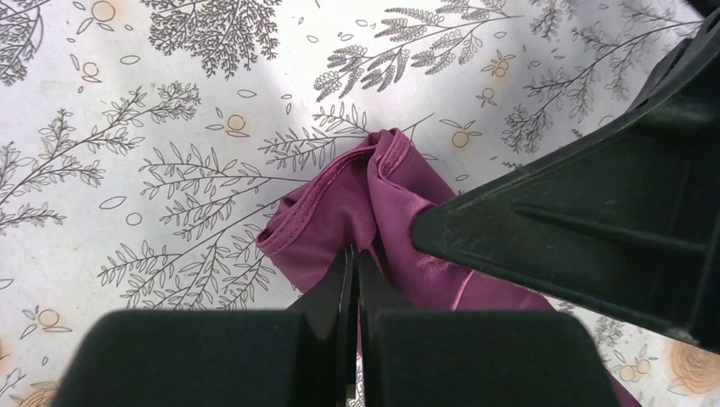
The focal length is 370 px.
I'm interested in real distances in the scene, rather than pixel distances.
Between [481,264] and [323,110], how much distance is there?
100mm

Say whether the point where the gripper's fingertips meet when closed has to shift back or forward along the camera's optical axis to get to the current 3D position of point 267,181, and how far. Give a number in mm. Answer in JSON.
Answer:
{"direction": "forward", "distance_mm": 19}

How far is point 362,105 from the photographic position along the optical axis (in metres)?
0.17

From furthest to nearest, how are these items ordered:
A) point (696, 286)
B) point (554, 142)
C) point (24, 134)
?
1. point (554, 142)
2. point (24, 134)
3. point (696, 286)

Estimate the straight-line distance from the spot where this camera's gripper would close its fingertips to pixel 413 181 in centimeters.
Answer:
3.8

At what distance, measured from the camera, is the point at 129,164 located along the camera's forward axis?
0.16 metres

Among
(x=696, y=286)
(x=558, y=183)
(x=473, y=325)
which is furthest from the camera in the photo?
(x=558, y=183)

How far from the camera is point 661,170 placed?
0.11m

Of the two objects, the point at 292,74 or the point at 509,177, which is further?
the point at 292,74

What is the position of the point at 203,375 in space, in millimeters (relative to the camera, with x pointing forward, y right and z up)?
(31, -13, -14)

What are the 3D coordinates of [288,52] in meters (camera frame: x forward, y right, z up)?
(0.168, -0.034, 0.072)

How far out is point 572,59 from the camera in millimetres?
189

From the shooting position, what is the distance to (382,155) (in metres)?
0.15

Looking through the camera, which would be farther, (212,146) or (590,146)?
(212,146)

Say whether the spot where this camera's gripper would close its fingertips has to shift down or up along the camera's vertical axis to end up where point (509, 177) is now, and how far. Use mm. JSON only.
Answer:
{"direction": "up", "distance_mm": 28}

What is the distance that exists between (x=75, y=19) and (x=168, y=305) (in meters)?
0.13

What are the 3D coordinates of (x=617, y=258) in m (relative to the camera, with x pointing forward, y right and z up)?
(0.109, 0.077, -0.015)

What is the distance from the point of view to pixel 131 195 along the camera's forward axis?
160 mm

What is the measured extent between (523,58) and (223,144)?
6.07 inches

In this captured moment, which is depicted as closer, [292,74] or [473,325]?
[473,325]

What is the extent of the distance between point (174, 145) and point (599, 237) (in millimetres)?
169

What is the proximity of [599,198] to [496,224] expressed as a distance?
31 millimetres

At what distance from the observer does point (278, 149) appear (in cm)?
16.9

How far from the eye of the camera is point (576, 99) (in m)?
0.19

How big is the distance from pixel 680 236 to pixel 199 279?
0.18 meters

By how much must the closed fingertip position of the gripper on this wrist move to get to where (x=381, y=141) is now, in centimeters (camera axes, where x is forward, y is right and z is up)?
(0.3, 1.0, 4.6)

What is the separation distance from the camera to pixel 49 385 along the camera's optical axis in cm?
15.8
